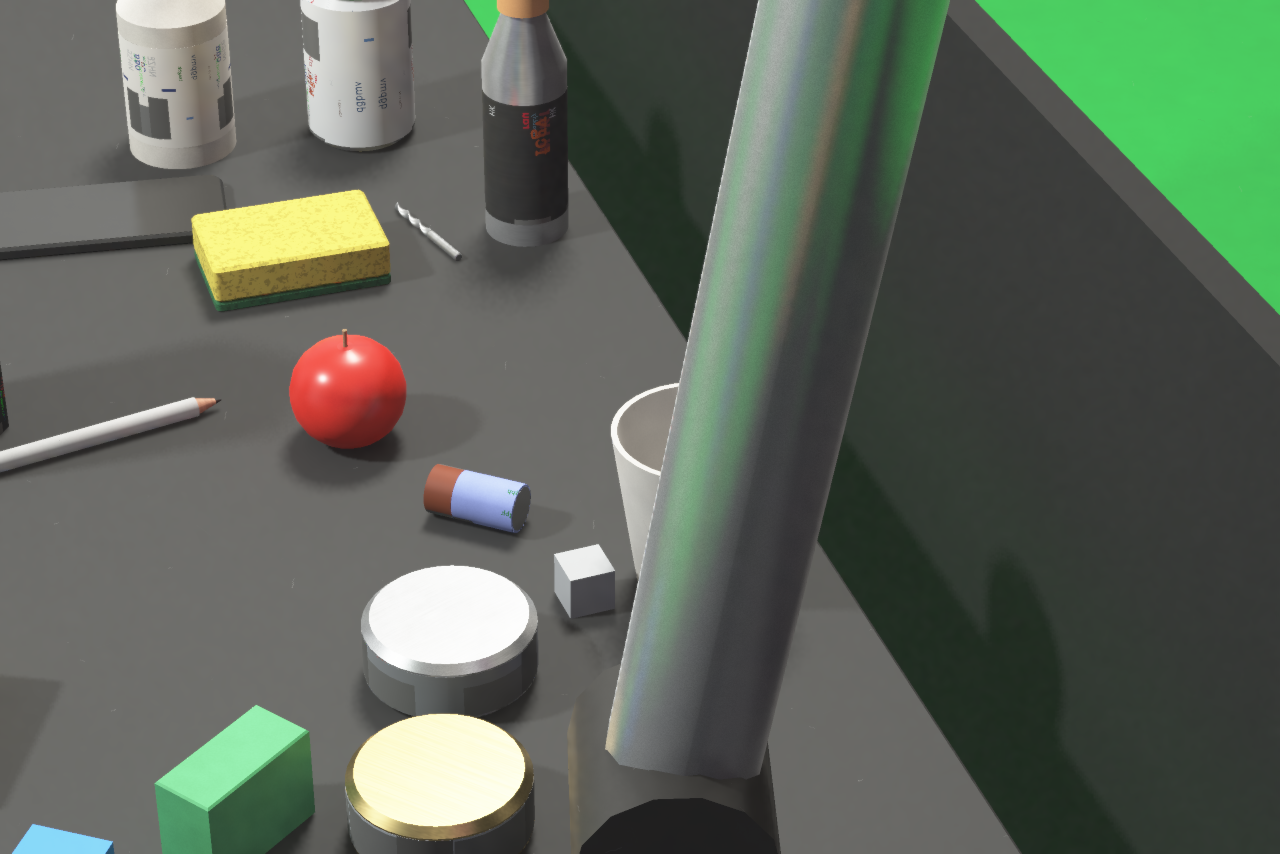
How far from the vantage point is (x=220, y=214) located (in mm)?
1768

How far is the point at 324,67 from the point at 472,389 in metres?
0.296

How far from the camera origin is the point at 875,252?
1071 mm

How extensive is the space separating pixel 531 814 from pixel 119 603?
276 millimetres

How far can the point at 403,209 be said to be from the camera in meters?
1.823

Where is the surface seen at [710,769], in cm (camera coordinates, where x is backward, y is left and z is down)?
(-119.2, -2.8, 13.6)

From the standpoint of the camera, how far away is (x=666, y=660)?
116.7 centimetres

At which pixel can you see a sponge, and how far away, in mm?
[290,250], 1734 mm

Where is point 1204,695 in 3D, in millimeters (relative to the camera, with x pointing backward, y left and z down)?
(-1394, -262, 125)

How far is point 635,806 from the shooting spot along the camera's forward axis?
1.182m

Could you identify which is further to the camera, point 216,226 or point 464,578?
point 216,226

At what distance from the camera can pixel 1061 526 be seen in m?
1.518

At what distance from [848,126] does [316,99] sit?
89.4 centimetres

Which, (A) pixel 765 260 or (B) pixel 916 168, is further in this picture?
(B) pixel 916 168

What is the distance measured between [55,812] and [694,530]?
0.401 m

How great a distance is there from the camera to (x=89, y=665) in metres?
1.463

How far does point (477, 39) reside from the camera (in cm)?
202.0

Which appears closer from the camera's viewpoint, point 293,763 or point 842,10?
point 842,10
